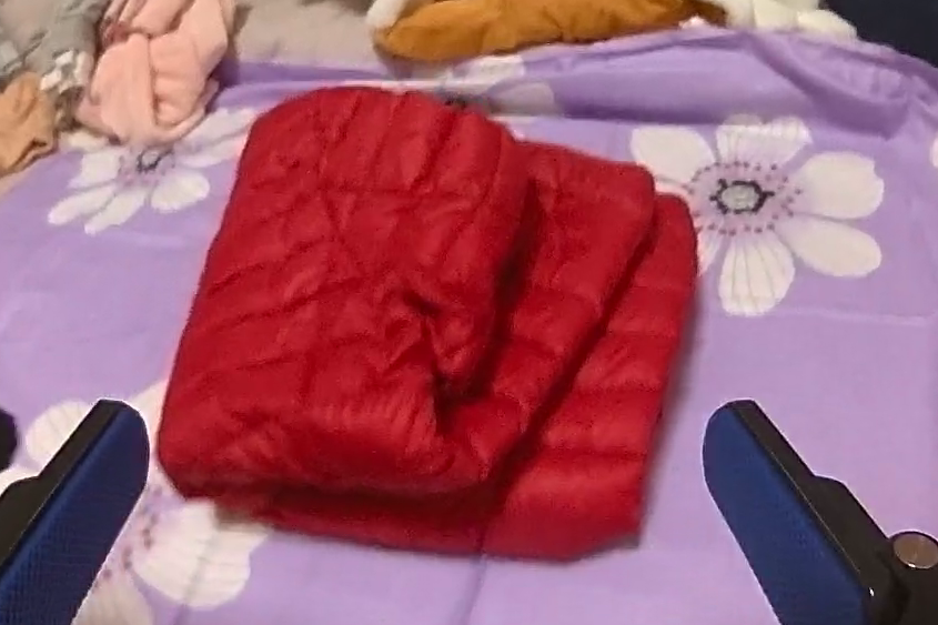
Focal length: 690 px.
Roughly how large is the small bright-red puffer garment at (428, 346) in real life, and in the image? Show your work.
Real size ≈ 22.7 cm
Endpoints: (383, 544), (482, 116)
Size in pixels = √((482 − 383)² + (544 − 116)²) = 439 px
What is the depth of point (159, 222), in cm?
63.1
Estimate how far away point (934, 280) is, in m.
0.39
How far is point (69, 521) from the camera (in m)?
0.08
